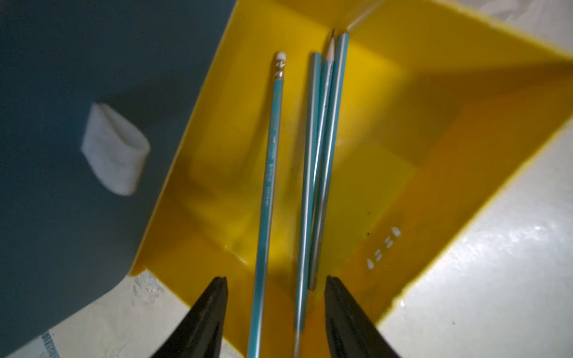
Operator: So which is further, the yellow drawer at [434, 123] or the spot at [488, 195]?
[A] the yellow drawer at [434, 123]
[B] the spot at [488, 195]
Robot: A
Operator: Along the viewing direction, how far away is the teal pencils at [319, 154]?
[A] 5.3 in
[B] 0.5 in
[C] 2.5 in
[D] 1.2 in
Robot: A
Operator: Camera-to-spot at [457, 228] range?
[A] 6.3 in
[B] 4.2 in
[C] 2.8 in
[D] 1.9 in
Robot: C
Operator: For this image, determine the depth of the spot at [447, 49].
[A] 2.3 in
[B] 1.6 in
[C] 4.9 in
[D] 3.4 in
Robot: D
